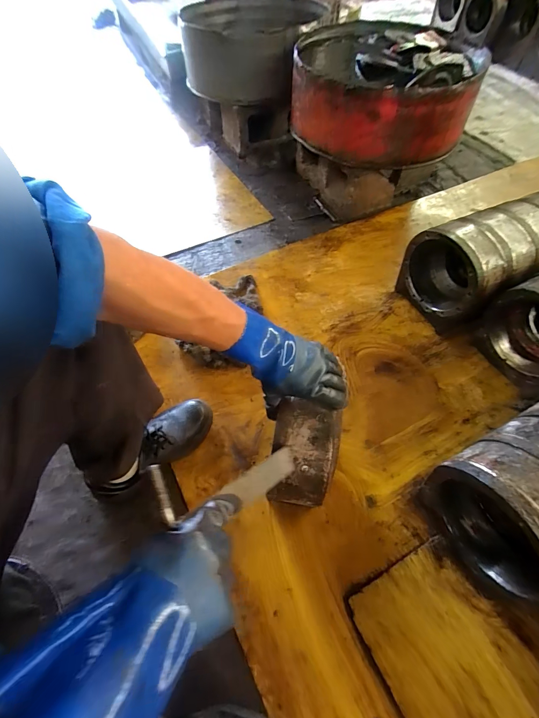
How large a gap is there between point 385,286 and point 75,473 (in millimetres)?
896

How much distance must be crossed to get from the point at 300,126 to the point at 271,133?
0.340 m

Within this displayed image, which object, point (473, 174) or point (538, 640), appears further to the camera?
point (473, 174)

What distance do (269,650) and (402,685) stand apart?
0.209 metres

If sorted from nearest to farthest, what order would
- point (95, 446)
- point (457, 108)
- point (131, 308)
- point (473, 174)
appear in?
point (131, 308), point (95, 446), point (457, 108), point (473, 174)

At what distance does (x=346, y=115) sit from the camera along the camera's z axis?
86.2 cm

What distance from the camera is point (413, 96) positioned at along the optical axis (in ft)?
2.618

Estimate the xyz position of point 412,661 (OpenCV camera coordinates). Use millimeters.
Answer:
(224, 476, 529)

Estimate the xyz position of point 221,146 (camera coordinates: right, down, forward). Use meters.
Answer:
(-0.174, -0.781, 1.232)

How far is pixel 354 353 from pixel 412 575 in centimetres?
47.4

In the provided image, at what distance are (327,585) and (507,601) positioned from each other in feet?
0.989

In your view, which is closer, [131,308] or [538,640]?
[131,308]

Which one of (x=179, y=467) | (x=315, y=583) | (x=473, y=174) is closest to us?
(x=315, y=583)

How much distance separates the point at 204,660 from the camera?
0.536 m

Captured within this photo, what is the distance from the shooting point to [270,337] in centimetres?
46.1

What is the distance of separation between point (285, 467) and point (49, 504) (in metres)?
0.503

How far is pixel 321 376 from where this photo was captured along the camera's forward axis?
500mm

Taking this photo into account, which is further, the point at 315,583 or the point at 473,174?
the point at 473,174

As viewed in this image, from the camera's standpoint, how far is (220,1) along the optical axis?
105.2cm

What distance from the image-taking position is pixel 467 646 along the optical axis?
0.541m

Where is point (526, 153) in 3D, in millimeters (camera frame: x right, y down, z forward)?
(998, -796, 1301)

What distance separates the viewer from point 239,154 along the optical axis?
121.8cm

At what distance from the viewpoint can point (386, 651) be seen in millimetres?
535
